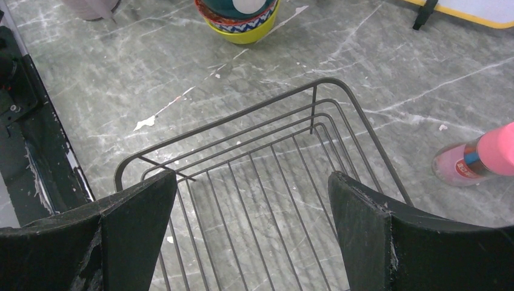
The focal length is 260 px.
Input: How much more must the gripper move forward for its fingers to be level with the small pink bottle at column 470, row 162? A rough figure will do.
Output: approximately 7 centimetres
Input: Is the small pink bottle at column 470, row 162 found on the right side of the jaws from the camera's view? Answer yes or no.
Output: yes
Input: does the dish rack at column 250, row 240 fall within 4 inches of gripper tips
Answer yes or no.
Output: no
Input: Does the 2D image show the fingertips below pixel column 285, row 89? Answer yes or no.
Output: yes
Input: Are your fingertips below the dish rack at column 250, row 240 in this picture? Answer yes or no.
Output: no
